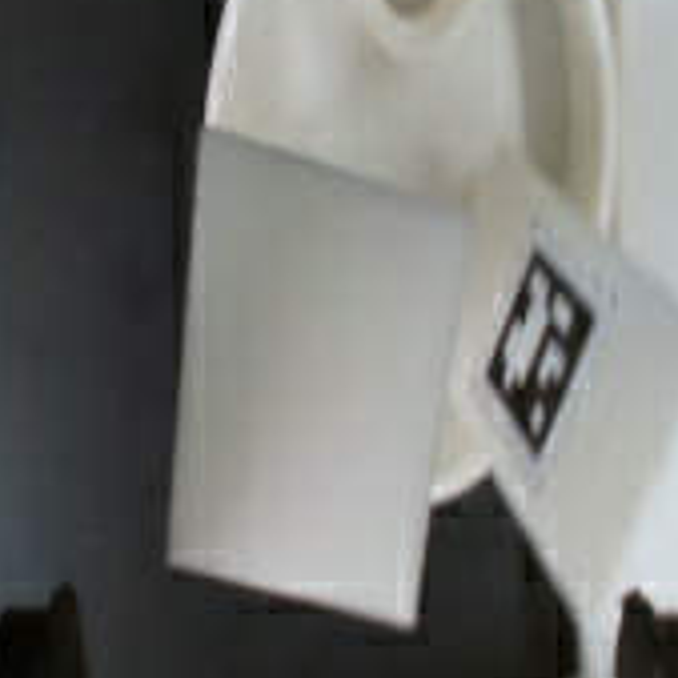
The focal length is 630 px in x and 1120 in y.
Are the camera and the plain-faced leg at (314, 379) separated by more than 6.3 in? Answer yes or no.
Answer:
No.
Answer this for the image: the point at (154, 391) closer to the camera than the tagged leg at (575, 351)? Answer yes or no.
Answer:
No.
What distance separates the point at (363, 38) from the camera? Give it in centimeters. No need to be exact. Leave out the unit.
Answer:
17
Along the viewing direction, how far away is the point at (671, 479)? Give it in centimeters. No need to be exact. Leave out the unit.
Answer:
11
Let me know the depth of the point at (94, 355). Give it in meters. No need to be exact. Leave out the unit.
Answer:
0.19
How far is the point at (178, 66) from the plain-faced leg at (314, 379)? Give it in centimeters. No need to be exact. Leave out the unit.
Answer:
11
